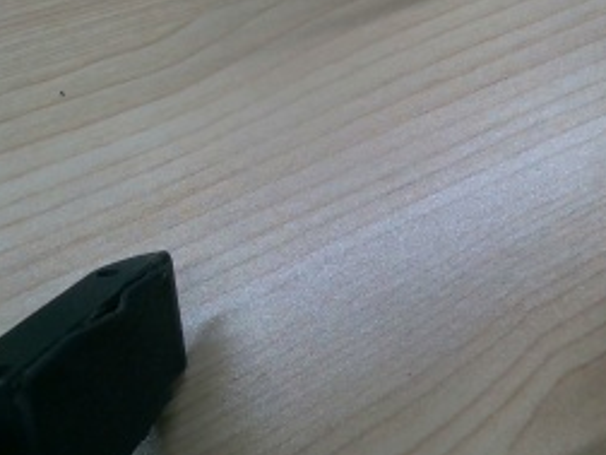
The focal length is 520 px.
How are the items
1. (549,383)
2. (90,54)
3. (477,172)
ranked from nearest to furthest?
(549,383)
(477,172)
(90,54)

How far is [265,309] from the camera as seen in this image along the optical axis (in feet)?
0.337

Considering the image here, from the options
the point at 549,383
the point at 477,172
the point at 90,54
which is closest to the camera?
the point at 549,383

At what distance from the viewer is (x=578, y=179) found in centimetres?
10.7

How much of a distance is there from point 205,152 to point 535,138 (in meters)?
0.075

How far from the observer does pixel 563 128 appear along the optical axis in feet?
0.371

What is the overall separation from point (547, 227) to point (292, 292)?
5.4cm

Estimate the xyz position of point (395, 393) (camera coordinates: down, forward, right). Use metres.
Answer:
(0.030, 0.092, 0.017)

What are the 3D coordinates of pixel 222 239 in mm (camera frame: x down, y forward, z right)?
(3, 111, -16)

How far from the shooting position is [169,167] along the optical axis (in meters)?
0.122

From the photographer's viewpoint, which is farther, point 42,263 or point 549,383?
point 42,263

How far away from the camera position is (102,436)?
0.069 metres

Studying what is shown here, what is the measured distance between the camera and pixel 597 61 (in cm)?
12.1

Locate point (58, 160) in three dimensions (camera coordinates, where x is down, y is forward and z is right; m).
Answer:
(-0.015, 0.126, -0.054)

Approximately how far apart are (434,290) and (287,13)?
0.279 ft

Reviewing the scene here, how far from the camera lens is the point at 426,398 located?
0.090 metres

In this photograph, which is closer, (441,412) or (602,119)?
(441,412)

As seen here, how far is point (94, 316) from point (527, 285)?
75mm

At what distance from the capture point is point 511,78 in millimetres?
122

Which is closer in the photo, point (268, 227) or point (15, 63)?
point (268, 227)

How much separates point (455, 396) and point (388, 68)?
7.9 cm

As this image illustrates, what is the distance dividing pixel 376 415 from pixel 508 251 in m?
0.042

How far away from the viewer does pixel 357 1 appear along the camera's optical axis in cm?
14.0
